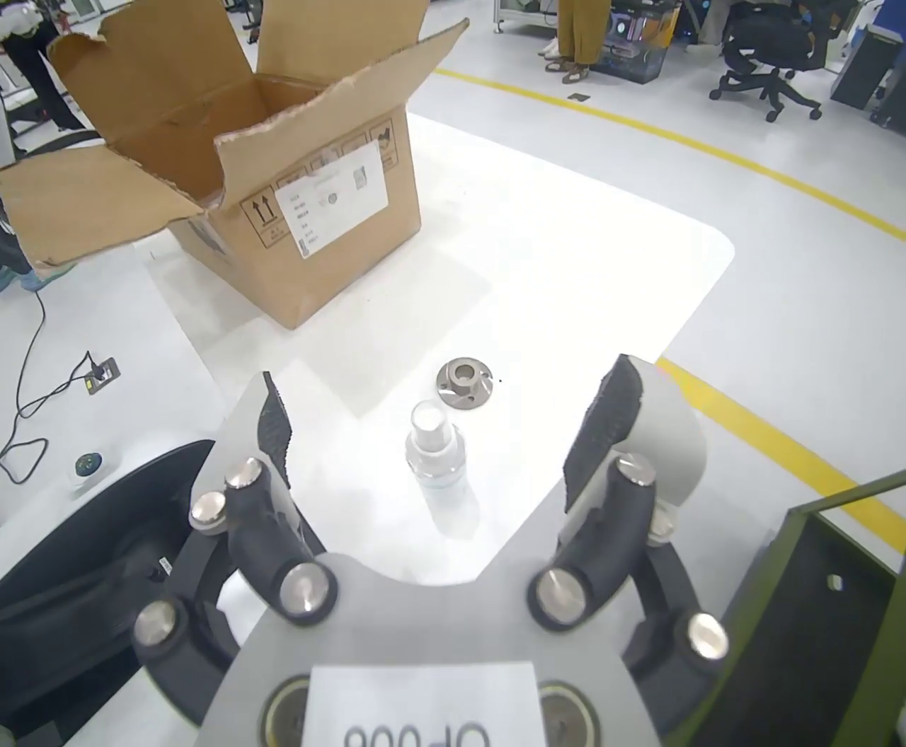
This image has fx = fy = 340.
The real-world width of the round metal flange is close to 6 centimeters.
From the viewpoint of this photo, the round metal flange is 32 centimeters away.
